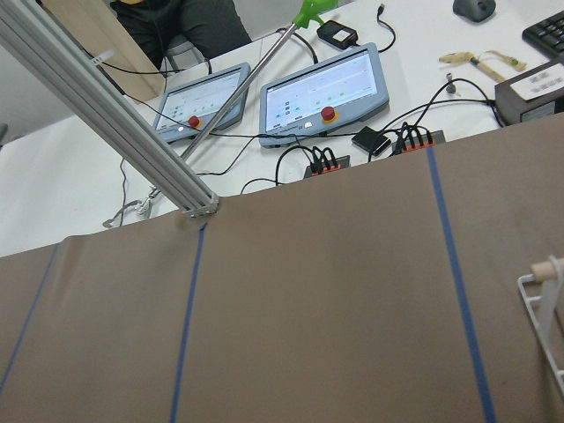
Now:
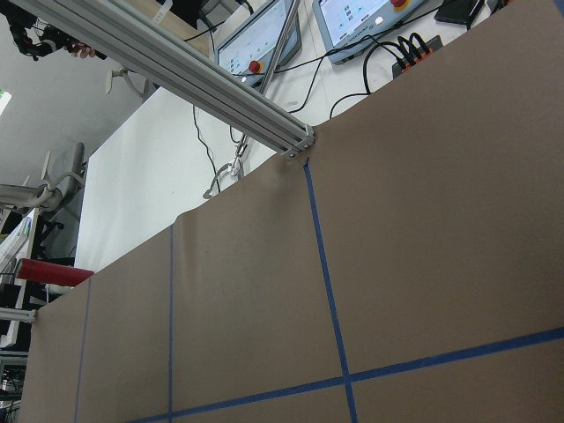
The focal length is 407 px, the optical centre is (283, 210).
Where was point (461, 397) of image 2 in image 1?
out of view
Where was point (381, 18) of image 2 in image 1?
[310, 124]
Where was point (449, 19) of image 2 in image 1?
[361, 146]
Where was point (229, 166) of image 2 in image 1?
[138, 203]
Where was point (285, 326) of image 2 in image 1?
[128, 379]
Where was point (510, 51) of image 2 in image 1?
[388, 193]
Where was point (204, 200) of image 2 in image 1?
[101, 228]
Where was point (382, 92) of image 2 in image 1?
[285, 190]
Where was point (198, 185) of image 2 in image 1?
[103, 211]
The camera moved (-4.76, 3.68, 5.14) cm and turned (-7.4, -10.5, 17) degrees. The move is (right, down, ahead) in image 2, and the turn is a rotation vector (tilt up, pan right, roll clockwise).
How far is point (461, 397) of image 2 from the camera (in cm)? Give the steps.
In image 1: out of view, so can't triangulate
Depth: about 43.5 cm
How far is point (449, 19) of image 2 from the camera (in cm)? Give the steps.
In image 1: (361, 146)
Lens distortion: small
Without the rotation = (361, 146) rotated by (7.4, 10.5, -17) degrees = (412, 53)
Shift in x = 412 - 449 = -37 px
Pixels from centre = 412 - 283 = 129 px
Depth = (focal length * move right - pixels from centre * move ahead) / shift = (407 * (-4.76) - 129 * 5.14) / (-37) = (-1937.32 - 663.06) / (-37) = -2600.38 / (-37) = 70.3 cm
